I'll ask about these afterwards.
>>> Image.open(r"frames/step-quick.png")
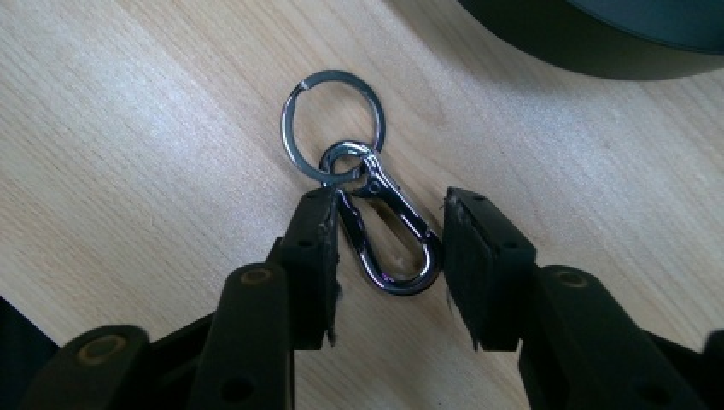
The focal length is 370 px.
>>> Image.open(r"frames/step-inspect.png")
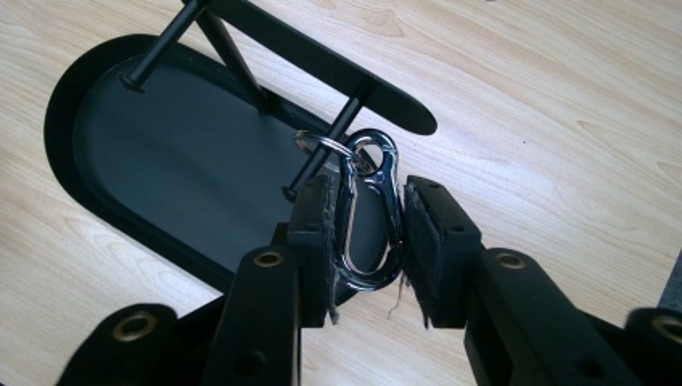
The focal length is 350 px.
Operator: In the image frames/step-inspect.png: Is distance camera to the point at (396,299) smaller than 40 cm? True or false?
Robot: true
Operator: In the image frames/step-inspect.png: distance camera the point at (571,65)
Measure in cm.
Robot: The depth is 31.0 cm.
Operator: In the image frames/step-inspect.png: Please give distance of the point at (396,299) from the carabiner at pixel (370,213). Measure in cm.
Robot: Roughly 7.5 cm in a straight line.
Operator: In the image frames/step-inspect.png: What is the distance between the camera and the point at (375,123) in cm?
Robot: Roughly 30.6 cm from the viewpoint.
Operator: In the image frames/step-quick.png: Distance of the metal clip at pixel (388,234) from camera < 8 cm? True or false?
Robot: false
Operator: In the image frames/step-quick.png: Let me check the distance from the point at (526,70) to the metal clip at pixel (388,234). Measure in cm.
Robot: It comes to 6.2 cm.
